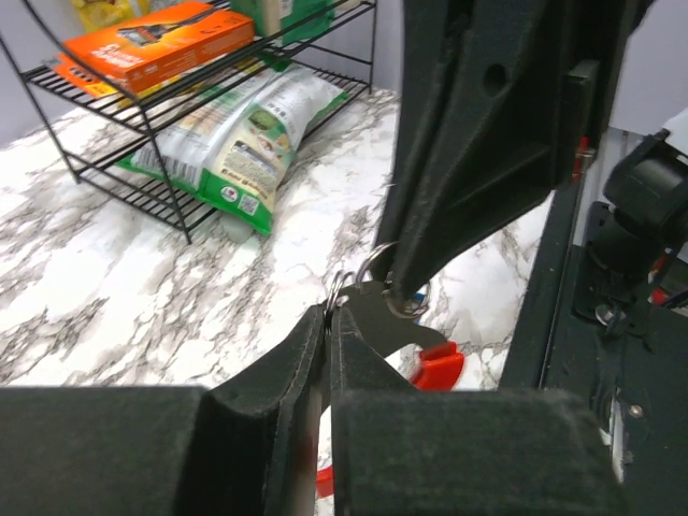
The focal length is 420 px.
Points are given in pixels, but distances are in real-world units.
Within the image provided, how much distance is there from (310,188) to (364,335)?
40.7cm

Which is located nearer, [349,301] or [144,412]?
[144,412]

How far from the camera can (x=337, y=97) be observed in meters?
0.58

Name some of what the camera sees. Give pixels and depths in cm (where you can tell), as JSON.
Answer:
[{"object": "dark flat key", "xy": [378, 324], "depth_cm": 16.5}, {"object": "thin wire ring", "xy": [339, 286]}, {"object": "green-white bag", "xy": [253, 141], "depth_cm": 46.8}]

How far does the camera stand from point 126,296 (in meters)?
0.42

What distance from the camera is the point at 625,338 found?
41.4 centimetres

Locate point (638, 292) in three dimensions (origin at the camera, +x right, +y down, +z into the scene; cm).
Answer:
(31.0, 3.2, 44.4)

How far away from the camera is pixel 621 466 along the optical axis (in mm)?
335

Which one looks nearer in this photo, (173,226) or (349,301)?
(349,301)

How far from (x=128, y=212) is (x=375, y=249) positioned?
446 millimetres

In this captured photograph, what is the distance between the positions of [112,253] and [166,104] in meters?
0.17

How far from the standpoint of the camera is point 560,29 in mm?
123

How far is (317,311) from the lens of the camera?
5.44 inches

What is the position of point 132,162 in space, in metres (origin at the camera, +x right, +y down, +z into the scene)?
(-0.237, -0.111, 0.462)

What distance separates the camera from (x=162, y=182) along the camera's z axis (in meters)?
0.48

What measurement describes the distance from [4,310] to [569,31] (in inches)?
19.89

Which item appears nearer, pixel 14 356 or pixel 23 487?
pixel 23 487

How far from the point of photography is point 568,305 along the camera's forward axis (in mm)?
442
